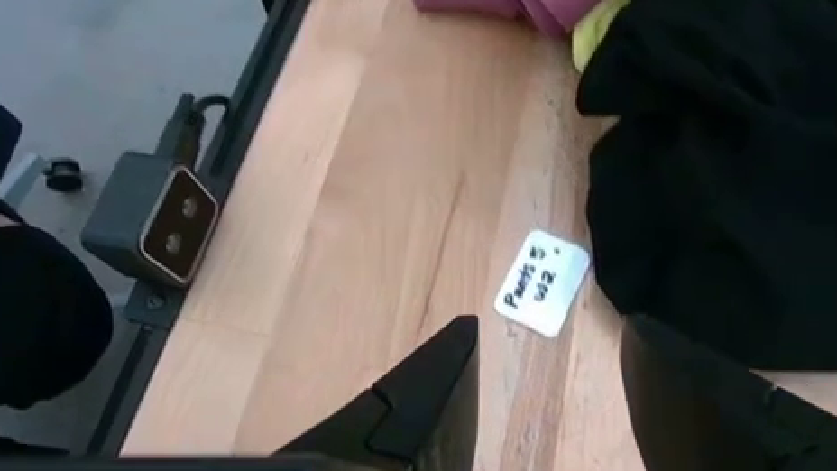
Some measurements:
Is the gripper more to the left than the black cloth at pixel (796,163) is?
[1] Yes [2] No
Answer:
1
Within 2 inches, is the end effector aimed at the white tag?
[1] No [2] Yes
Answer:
1
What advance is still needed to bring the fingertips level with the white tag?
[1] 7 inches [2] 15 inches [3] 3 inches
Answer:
1
